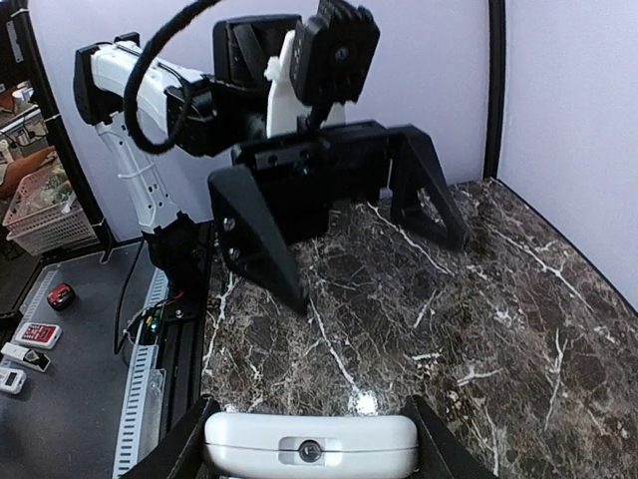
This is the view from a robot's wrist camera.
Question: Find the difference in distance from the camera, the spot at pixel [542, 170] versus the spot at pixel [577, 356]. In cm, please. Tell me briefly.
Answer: 26.1 cm more distance.

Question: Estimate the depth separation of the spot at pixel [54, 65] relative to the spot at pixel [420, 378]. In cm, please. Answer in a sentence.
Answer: The gap is 11.0 cm.

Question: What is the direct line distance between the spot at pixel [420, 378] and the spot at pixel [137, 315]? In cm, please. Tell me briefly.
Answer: Around 49.2 cm, point to point.

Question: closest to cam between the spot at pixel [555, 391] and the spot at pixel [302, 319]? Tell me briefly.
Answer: Should be the spot at pixel [555, 391].

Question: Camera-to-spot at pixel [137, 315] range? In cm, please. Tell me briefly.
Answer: Close to 56.7 cm.

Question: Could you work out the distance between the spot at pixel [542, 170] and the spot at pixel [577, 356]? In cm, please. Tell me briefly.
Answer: Just about 43.6 cm.

